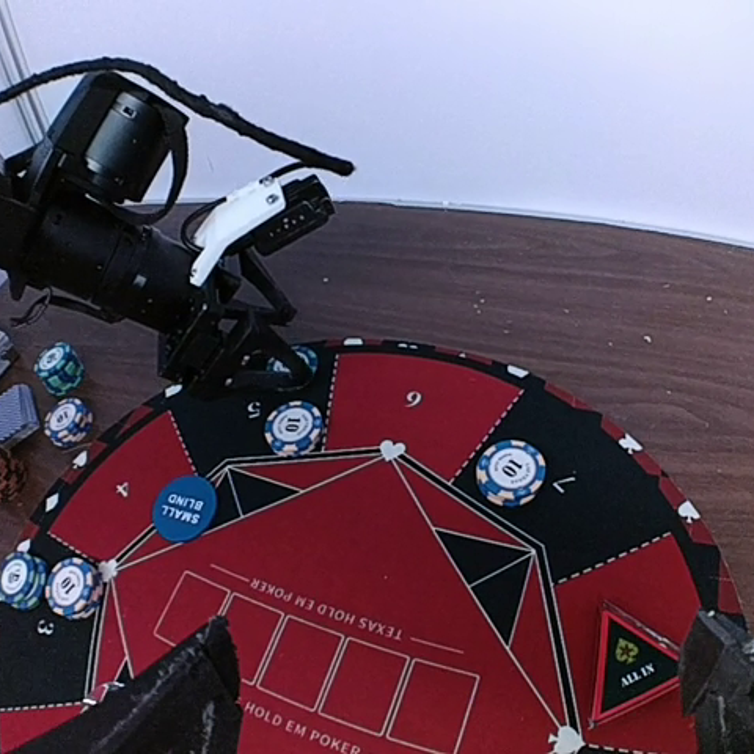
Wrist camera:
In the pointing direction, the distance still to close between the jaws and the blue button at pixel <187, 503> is 7 in.
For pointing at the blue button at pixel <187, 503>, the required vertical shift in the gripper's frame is down.
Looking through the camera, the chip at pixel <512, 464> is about 12 in away.
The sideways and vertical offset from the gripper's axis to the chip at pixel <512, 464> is 1 in right and 4 in down.
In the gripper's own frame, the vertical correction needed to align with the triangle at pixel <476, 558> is 5 in down.
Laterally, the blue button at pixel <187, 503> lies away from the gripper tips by 7 in left.
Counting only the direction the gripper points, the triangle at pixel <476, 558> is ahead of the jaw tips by 6 in.
